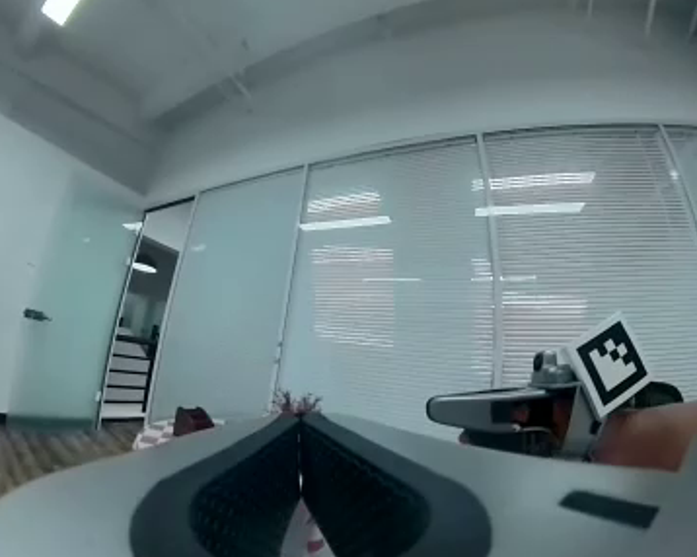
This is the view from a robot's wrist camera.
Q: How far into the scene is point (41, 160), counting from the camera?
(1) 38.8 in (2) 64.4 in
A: (2)
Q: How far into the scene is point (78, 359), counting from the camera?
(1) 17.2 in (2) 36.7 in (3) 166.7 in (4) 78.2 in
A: (4)
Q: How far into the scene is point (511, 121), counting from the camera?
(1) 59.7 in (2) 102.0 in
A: (1)
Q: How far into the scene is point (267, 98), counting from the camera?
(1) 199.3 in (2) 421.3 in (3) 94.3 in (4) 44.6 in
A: (3)
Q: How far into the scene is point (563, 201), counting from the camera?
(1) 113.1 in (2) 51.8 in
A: (2)
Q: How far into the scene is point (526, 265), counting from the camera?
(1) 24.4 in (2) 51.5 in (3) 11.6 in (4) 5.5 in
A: (2)
